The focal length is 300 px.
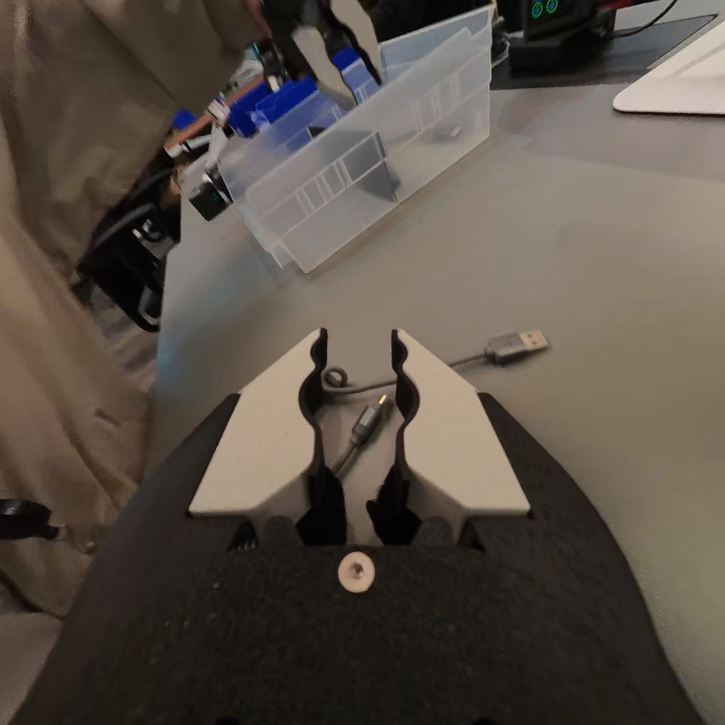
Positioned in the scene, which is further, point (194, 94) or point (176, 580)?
point (194, 94)

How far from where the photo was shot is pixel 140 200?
1349 mm

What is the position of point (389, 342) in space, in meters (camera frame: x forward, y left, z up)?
(0.231, -0.020, 0.015)

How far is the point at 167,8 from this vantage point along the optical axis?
291mm

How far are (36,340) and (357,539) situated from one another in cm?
26.3

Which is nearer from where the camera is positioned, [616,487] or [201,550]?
[201,550]

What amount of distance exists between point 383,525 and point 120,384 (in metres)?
0.281

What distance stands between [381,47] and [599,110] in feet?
0.983

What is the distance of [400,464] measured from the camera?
72 millimetres

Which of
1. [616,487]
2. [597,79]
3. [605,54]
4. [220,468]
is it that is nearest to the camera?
[220,468]

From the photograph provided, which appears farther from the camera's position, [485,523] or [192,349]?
[192,349]

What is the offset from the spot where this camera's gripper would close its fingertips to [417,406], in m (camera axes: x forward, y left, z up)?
(-0.063, -0.017, -0.028)

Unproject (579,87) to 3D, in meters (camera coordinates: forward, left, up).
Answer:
(0.331, -0.236, 0.300)

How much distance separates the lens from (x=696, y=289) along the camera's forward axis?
0.522 feet

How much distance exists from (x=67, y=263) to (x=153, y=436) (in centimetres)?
21.7

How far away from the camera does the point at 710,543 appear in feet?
0.353

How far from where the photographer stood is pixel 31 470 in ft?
0.631

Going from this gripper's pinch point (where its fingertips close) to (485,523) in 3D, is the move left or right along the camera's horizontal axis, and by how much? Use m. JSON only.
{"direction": "right", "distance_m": 0.025}

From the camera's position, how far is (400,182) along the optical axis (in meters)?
0.333

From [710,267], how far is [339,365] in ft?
0.737

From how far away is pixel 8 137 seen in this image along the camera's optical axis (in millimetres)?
261

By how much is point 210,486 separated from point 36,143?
0.409 metres

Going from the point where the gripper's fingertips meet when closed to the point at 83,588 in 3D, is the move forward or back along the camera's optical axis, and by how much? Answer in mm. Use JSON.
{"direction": "back", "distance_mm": 101}

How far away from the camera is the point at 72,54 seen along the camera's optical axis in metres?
0.273

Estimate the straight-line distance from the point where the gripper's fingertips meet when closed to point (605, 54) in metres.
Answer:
0.479

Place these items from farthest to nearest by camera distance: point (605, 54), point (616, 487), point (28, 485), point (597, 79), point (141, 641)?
point (605, 54)
point (597, 79)
point (28, 485)
point (616, 487)
point (141, 641)

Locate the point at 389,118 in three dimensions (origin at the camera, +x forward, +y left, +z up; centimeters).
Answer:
(28.4, -2.5, 22.8)
